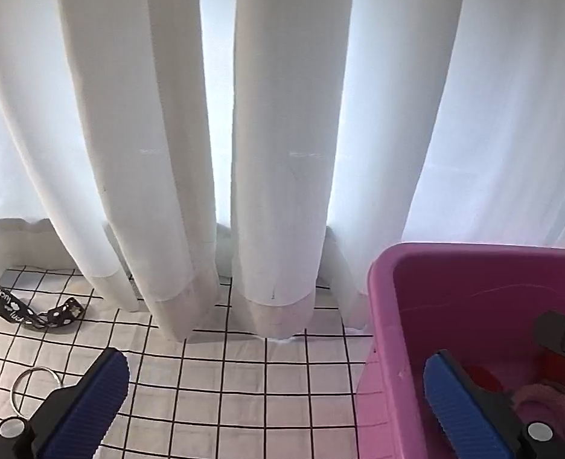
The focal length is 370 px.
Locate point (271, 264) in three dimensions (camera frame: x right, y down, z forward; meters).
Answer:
(-0.010, 0.032, 0.341)

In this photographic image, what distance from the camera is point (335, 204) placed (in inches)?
16.02

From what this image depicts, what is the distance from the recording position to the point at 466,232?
391 millimetres

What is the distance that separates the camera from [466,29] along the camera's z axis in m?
0.252

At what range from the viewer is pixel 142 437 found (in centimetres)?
31.5

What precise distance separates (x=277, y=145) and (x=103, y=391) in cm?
21.1

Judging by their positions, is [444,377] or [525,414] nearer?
[444,377]

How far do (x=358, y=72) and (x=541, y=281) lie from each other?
0.889 feet

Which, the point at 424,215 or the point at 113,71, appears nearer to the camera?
the point at 113,71

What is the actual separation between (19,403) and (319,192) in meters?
0.407

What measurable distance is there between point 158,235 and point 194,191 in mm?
52

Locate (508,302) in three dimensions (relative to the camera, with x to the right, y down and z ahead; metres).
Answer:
(0.231, 0.071, 0.321)

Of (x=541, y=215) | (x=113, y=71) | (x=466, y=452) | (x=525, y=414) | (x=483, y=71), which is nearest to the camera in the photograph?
(x=466, y=452)

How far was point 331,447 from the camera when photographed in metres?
0.326

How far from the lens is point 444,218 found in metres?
0.383

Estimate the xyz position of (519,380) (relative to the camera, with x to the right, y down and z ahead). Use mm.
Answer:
(308, 191, 377)

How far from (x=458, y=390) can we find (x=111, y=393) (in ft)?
0.326

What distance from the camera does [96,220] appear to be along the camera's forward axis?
1.162 ft

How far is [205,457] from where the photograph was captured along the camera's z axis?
30.8 cm

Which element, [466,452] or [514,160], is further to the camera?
[514,160]

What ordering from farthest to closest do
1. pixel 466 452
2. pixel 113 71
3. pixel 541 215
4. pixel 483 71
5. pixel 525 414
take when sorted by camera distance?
pixel 525 414 → pixel 541 215 → pixel 483 71 → pixel 113 71 → pixel 466 452

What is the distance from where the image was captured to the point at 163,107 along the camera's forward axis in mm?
266

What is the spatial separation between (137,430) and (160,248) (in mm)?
193
